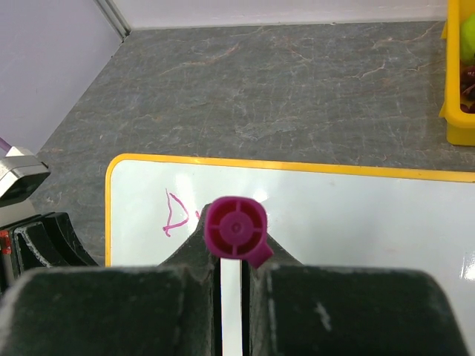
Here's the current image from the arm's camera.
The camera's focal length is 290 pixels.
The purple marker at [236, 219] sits 0.067 m from the camera.
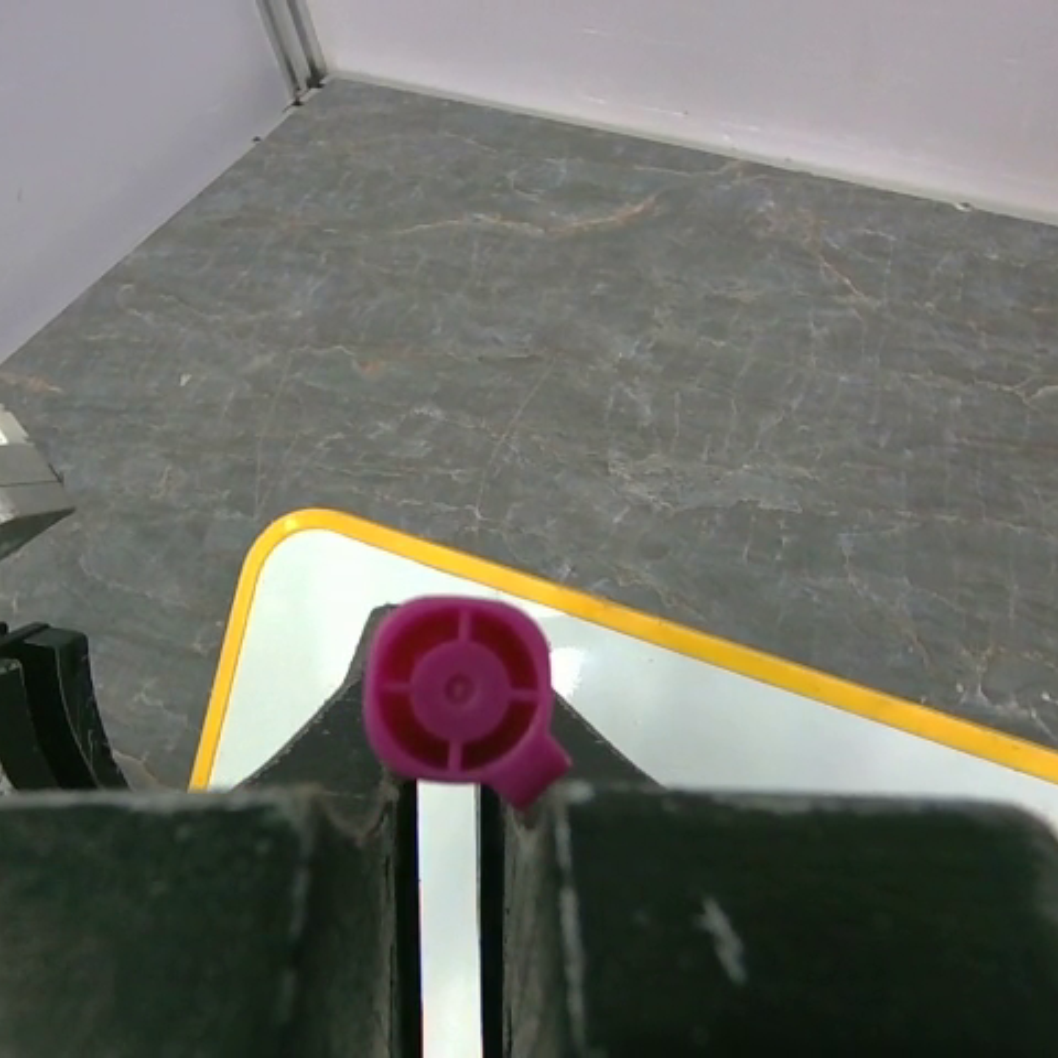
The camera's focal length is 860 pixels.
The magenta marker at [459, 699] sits 0.068 m from the camera.
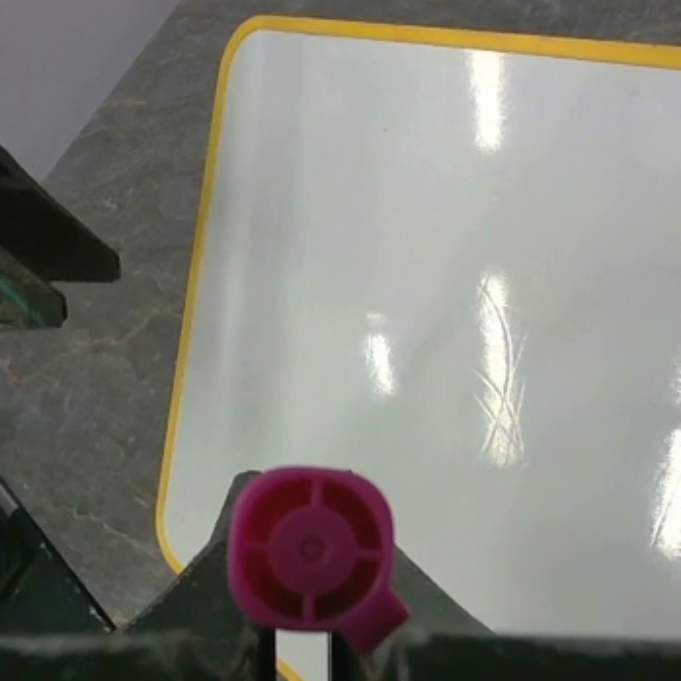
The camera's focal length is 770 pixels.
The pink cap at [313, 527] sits 0.072 m from the camera.
